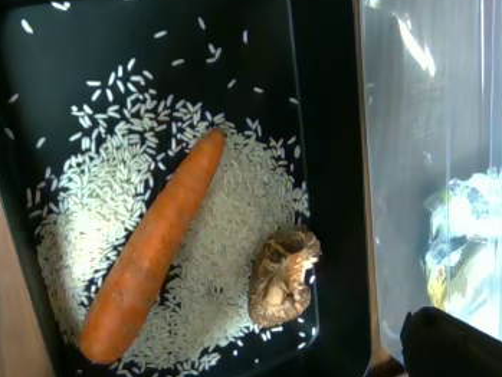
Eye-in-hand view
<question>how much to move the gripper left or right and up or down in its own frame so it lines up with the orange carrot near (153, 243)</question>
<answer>left 1.5 cm, then down 6.6 cm</answer>
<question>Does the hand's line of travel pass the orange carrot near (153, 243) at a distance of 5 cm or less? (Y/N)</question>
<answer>N</answer>
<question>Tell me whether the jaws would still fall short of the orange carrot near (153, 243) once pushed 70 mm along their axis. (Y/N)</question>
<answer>Y</answer>
